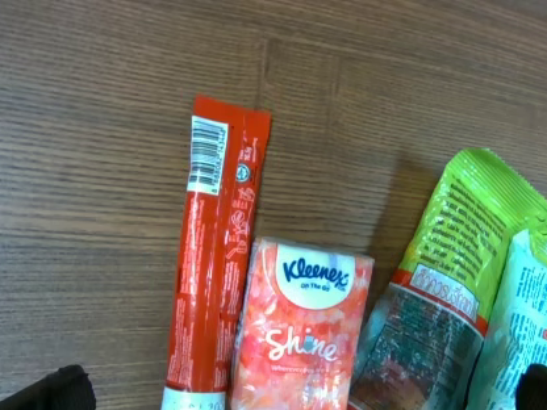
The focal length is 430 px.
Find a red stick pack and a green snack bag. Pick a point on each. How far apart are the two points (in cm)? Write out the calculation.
Red stick pack: at (229, 139), depth ≈ 18.7 cm
Green snack bag: at (425, 330), depth ≈ 20.7 cm
Offset in the image plane ≈ 12.7 cm
Depth offset = 20.7 − 18.7 = 2.0 cm
Total distance = √(offset in the image plane² + depth offset²) = √(12.7² + 2.0²) = 12.9 cm
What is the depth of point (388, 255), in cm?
22.8
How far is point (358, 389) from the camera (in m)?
0.21
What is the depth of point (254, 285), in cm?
17.7
